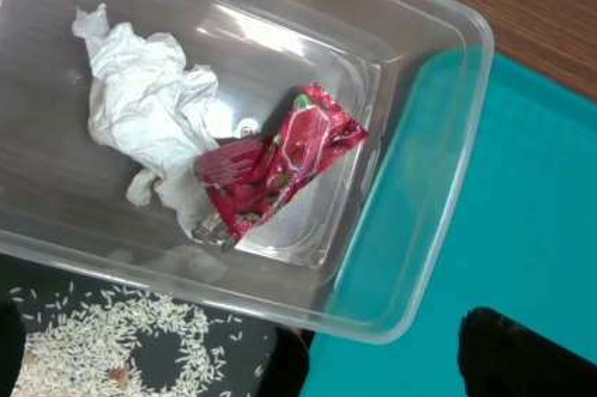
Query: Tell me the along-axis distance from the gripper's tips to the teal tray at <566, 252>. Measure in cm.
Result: 24.2
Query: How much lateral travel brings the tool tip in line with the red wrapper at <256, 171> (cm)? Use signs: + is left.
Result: -0.8
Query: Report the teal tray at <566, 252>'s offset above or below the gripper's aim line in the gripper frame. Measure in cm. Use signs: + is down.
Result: 16.5
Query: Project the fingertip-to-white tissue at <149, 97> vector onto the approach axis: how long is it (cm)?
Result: 18.0
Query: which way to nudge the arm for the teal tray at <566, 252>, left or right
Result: right
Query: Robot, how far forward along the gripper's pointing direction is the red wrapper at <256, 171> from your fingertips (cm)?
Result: 18.6
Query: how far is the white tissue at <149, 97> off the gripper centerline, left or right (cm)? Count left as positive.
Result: 5.4
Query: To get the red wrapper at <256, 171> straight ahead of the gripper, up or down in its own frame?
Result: down
